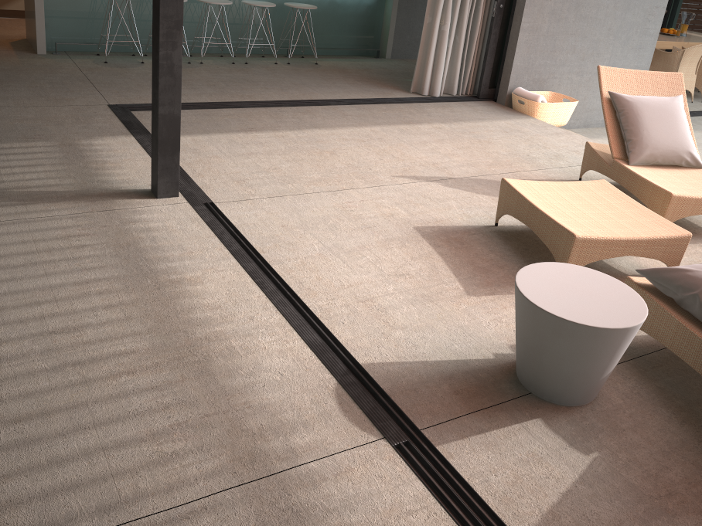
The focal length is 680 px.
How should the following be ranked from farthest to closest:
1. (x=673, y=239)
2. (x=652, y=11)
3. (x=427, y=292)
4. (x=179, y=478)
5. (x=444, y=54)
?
(x=652, y=11)
(x=444, y=54)
(x=673, y=239)
(x=427, y=292)
(x=179, y=478)

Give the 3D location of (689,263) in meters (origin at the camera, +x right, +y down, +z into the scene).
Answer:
(1.91, 0.00, 3.85)

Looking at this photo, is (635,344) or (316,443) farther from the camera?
(635,344)

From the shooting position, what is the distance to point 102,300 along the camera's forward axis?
2787 mm

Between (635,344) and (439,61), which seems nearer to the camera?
(635,344)

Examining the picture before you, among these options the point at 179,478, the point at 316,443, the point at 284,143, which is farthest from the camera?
the point at 284,143

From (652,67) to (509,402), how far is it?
8752mm

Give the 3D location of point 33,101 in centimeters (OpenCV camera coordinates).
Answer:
(-239, -122, 509)

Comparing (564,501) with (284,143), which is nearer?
(564,501)

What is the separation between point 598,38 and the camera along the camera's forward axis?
716 centimetres

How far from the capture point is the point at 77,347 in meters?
2.50

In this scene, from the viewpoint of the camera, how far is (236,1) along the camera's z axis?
7350 mm

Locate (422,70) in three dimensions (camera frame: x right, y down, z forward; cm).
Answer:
(72, -194, 673)

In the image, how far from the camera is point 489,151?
5365 mm

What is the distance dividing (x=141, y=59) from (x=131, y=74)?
2.36 ft

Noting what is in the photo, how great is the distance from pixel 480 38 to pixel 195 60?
2988 mm

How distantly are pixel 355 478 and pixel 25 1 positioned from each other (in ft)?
21.7

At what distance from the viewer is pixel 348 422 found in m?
2.31

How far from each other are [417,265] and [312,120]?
2.53 metres

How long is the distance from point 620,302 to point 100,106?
4.18 metres

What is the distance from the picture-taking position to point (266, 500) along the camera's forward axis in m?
1.99

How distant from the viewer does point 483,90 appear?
694cm

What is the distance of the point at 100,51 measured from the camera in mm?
6898
